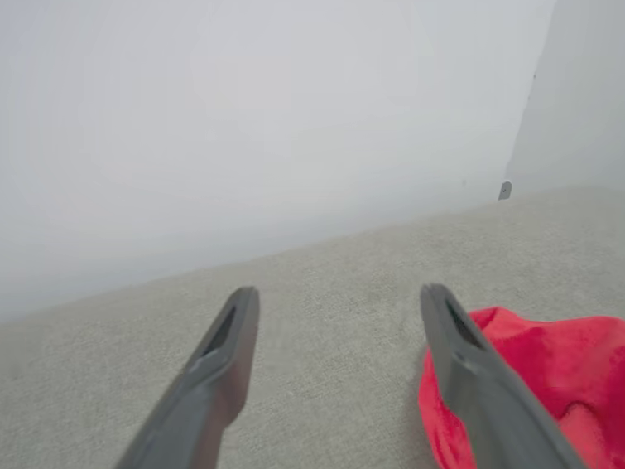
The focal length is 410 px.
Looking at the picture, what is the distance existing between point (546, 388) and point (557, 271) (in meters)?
0.222

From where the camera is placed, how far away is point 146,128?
18.37 inches

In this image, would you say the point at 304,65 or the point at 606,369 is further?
the point at 304,65

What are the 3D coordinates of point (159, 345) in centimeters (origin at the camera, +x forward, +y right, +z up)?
(34.5, -12.5, -9.1)

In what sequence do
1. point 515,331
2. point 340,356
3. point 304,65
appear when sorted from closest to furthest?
point 515,331, point 340,356, point 304,65

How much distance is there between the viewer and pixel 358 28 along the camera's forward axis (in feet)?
1.689

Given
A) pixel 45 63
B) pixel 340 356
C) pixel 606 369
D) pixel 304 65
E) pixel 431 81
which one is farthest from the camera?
pixel 431 81

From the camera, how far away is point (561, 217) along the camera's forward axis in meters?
0.522

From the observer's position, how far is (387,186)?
659 millimetres

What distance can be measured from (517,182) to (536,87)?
0.215 m

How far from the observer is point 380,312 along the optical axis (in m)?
0.364

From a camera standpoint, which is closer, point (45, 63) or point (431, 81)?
point (45, 63)

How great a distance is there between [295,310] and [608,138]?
3.272 ft

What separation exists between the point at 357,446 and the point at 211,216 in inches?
14.55

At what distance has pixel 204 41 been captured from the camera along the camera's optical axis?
448 mm

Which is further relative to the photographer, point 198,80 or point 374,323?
point 198,80

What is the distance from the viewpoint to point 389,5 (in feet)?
1.697

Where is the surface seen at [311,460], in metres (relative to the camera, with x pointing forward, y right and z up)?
(0.255, 0.000, -0.141)

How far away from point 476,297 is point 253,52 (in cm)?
36.2

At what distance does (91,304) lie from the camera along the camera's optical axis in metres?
0.399

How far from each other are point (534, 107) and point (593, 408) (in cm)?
75.2

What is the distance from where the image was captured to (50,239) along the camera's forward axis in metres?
0.481

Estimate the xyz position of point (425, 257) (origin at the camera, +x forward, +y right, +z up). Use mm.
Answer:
(442, 125, -25)
